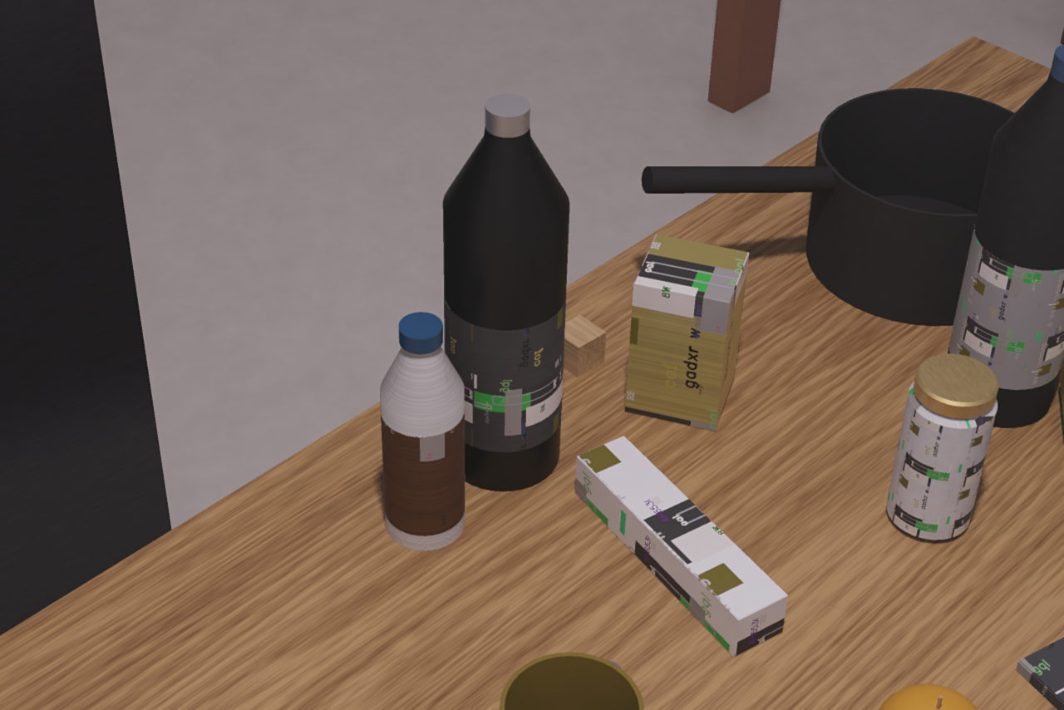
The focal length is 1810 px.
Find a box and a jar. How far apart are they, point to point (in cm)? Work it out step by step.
Box: pixel (685, 331), depth ~ 137.0 cm
Jar: pixel (943, 446), depth ~ 126.9 cm
Difference across the image ~ 19.1 cm
Depth difference = 137.0 - 126.9 = 10.1 cm
Total distance = sqrt(difference across the image**2 + depth difference**2) = sqrt(19.1**2 + 10.1**2) = 21.6 cm
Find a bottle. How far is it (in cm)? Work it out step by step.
Pixel: (507, 300)
Opposite edges: (444, 292), (565, 292)
Apparent span = 565 - 444 = 121 px
True span ~ 8.5 cm
Depth = focal length * true span / apparent span = 1810 * 8.5 / 121 = 127.1 cm
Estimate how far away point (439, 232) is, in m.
2.942
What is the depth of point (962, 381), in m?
1.265
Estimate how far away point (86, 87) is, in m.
1.874
